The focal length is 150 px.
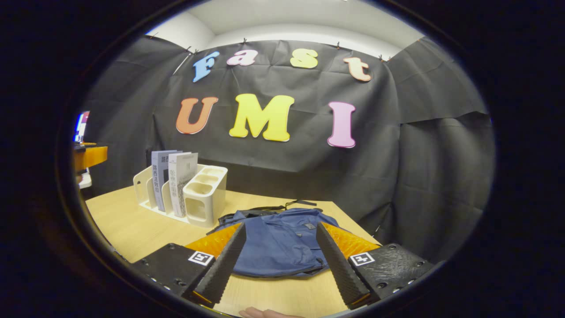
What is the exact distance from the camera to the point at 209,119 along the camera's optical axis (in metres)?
0.784

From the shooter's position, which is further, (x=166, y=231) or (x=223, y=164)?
(x=223, y=164)

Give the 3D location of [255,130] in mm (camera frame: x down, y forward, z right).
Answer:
(-266, 788, -133)

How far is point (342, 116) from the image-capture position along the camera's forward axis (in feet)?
2.326

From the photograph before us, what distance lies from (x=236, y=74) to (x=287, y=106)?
0.464 m

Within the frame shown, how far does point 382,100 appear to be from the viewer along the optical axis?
0.644 metres

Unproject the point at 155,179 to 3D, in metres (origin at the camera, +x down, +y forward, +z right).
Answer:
(0.028, 0.357, -0.422)

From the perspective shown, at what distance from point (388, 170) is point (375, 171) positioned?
0.312ft

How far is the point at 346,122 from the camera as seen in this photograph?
0.710 meters

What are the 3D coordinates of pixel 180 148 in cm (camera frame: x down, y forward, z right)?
(-18.6, 80.8, -67.4)

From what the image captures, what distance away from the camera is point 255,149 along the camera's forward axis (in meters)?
0.798

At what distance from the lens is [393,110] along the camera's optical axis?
633 mm

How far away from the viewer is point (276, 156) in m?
0.793

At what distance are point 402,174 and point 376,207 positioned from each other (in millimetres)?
294

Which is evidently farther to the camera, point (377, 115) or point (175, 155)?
point (377, 115)

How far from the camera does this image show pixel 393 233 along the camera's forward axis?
629mm

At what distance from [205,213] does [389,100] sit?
118.4 centimetres

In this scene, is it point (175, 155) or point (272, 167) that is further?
point (272, 167)

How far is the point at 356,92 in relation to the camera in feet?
2.226

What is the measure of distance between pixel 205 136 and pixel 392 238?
142.2 centimetres

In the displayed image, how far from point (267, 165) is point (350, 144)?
1.593ft
